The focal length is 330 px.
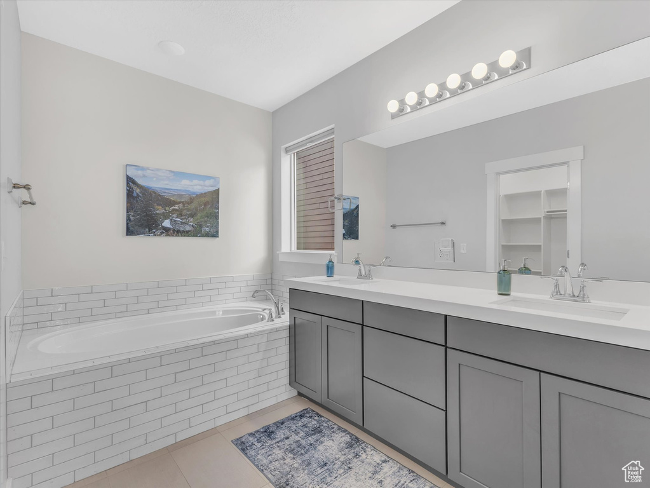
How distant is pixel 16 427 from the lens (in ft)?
5.11

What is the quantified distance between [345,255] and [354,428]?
130 cm

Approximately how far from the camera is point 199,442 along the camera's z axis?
2.05m

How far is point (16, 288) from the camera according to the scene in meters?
2.07

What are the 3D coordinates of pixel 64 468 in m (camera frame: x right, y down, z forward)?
(-1.31, 1.13, 1.68)

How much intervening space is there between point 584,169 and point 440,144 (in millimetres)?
842

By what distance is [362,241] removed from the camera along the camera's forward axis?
272 centimetres

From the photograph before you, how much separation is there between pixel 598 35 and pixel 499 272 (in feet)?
3.98

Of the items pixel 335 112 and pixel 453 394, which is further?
pixel 335 112

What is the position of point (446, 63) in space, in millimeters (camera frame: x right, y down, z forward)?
(790, -1171, 2154)

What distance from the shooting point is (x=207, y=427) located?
217cm

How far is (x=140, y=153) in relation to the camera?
9.33 feet

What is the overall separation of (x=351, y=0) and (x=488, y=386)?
2.28 metres

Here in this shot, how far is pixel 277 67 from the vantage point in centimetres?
281

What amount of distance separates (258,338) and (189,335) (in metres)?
0.91

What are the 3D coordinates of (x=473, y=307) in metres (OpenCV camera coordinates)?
(0.66, 0.28, 1.48)

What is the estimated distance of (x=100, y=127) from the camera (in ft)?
8.68

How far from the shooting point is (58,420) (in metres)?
1.67

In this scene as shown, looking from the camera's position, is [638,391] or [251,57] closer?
[638,391]

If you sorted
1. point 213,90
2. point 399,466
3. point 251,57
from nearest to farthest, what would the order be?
point 399,466 < point 251,57 < point 213,90

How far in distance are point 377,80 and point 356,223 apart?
3.71ft

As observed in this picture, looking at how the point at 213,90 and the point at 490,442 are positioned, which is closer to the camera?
the point at 490,442

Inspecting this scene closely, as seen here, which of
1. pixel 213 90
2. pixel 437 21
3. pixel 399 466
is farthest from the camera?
pixel 213 90
